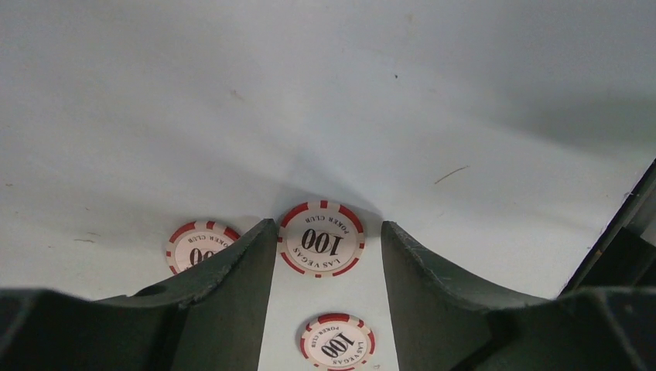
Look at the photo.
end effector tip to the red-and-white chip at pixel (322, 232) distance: 0.2 inches
